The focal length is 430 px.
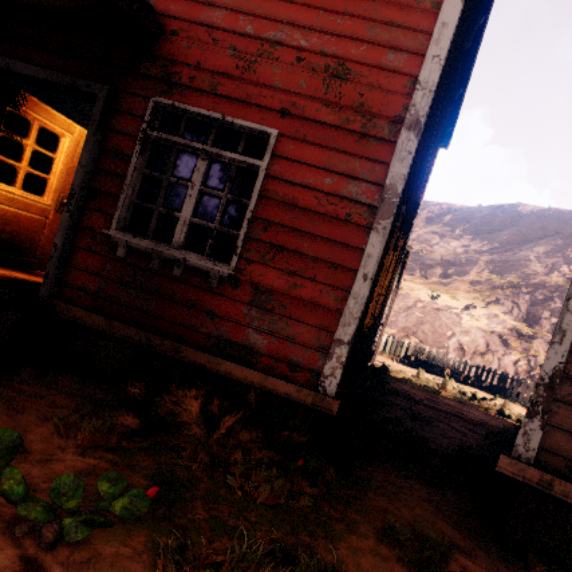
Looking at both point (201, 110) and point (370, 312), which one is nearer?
point (201, 110)

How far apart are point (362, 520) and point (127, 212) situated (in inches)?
150

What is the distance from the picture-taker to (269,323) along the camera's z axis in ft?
14.2

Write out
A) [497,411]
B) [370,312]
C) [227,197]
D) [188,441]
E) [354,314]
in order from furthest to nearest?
1. [497,411]
2. [370,312]
3. [227,197]
4. [354,314]
5. [188,441]

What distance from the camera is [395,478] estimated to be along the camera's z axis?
428 centimetres

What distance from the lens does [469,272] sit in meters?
36.1

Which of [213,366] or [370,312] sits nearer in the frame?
[213,366]

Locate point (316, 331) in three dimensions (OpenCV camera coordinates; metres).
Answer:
(0.32, 0.46, 4.19)

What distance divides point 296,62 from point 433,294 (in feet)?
78.5

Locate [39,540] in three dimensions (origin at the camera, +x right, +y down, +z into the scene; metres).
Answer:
(-1.20, 1.26, 2.18)

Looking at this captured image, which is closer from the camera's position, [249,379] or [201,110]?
[249,379]

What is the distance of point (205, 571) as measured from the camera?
210cm

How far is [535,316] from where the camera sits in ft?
84.8

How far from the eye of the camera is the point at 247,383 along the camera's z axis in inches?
175

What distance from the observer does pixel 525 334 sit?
23363 millimetres

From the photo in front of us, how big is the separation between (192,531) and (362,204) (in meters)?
3.09

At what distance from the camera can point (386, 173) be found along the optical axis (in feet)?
13.6

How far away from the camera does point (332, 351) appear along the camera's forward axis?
410 cm

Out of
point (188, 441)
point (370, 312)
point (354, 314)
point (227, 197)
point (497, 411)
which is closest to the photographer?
point (188, 441)

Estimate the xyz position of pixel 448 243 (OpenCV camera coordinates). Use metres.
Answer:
(18.52, -4.80, 47.38)

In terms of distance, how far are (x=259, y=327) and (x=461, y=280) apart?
31585mm

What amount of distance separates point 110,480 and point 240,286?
2.29m

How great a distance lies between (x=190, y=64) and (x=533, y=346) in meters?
23.5
